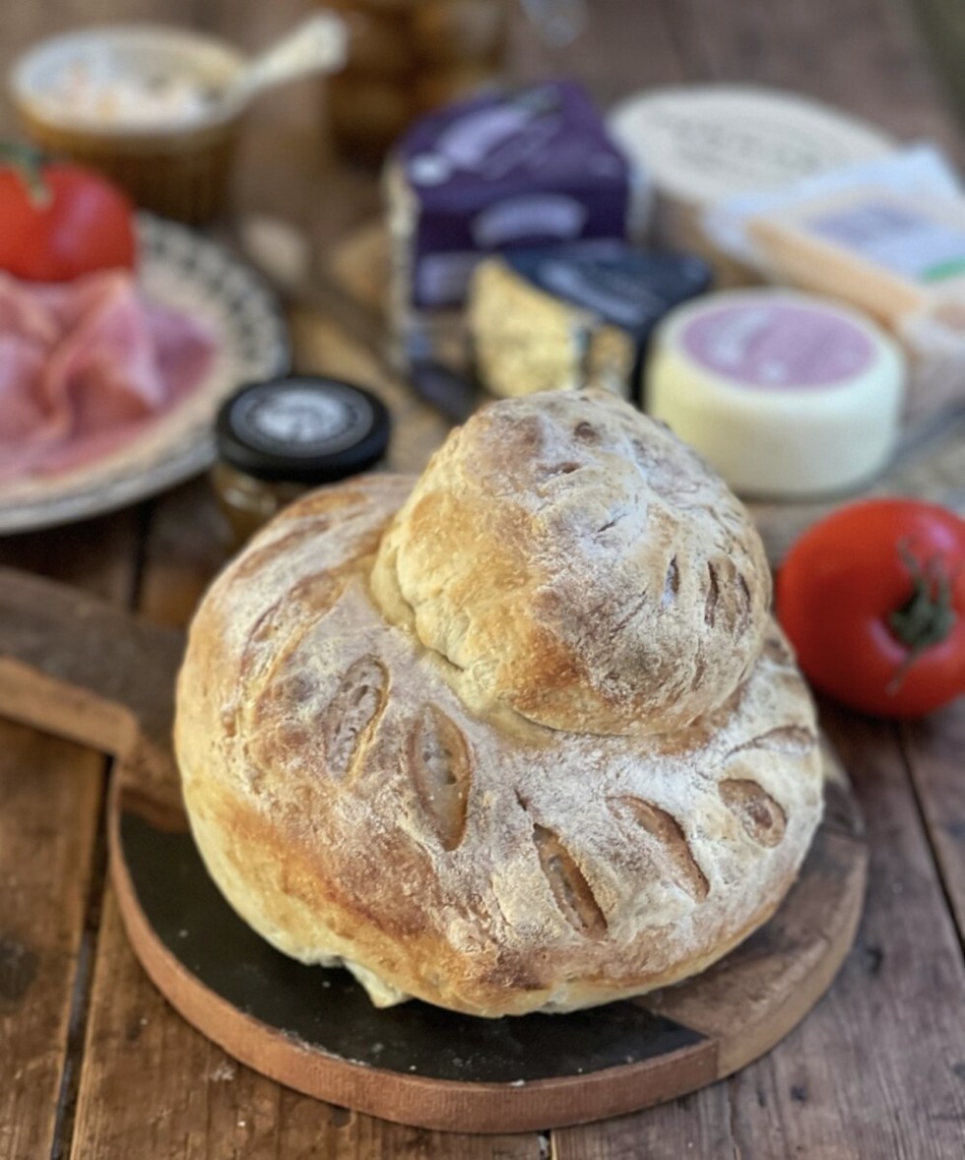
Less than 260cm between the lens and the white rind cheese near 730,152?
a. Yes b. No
a.
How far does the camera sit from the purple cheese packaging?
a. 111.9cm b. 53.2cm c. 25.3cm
a.
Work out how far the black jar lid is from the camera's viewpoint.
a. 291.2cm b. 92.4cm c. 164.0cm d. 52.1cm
b.
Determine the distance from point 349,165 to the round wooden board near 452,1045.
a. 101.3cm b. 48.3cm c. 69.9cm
c.
